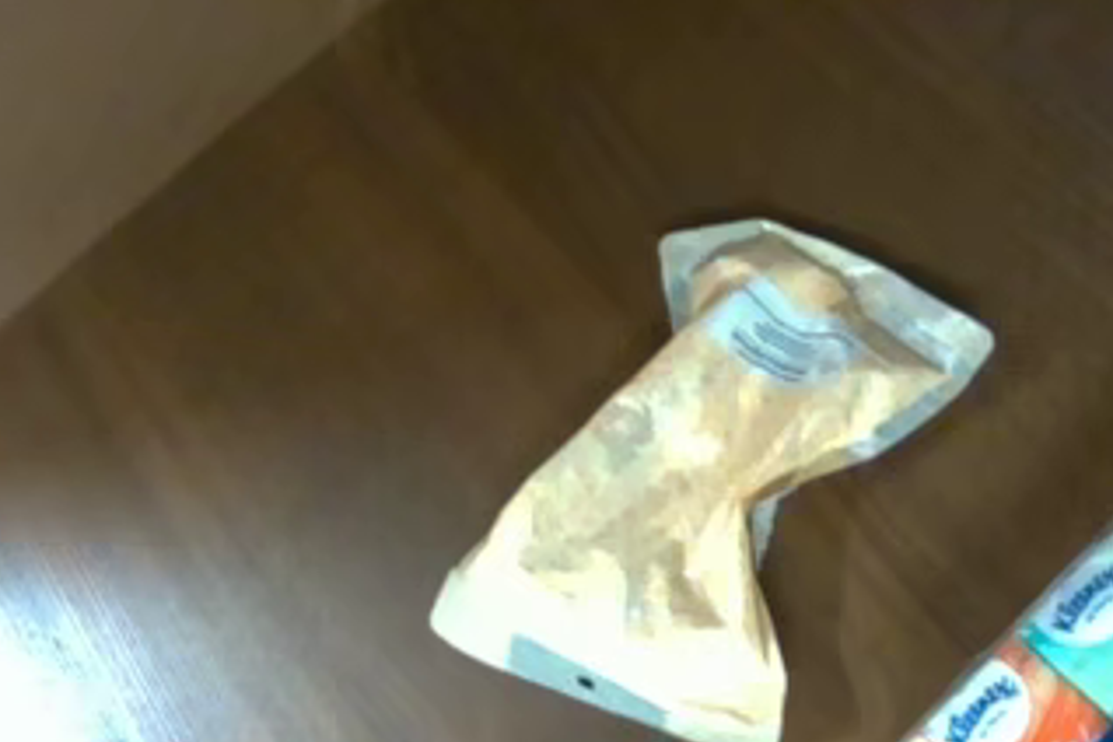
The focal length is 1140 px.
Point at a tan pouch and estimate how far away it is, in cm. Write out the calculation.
Position in the image: (603, 600)
Edges: (592, 703), (834, 245)
Span in pixels = √((834 − 592)² + (703 − 245)²) = 518 px
Physical span ≈ 21.6 cm
Distance from the camera = focal length × physical span / span in pixels = 1140 × 21.6 / 518 = 47.5 cm
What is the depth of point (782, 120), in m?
0.51
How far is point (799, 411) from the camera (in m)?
0.45
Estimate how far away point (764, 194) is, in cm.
50.2
